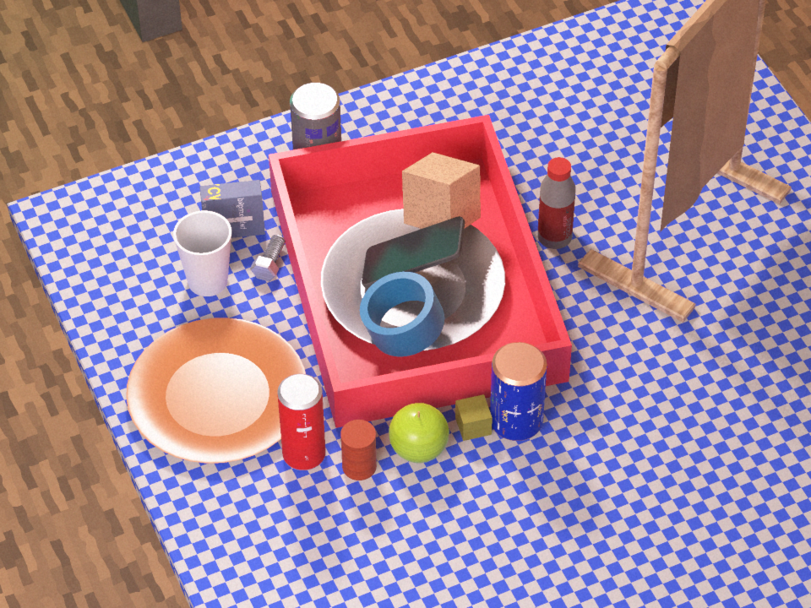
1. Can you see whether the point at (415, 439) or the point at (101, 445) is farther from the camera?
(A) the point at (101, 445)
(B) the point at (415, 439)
(A)
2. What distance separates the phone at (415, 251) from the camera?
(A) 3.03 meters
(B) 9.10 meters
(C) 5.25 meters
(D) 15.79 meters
(A)
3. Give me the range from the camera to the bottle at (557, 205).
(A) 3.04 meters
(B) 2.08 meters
(A)
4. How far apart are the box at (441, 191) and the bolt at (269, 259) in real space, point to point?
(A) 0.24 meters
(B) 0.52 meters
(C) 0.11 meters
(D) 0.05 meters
(A)
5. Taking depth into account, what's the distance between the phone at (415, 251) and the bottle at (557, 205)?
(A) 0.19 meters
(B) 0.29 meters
(A)
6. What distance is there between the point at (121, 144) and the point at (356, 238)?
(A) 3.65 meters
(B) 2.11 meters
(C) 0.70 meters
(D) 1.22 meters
(D)
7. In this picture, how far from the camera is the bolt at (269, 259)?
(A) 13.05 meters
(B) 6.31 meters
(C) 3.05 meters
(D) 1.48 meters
(C)
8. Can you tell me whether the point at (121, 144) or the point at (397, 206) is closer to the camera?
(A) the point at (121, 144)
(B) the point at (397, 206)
(B)
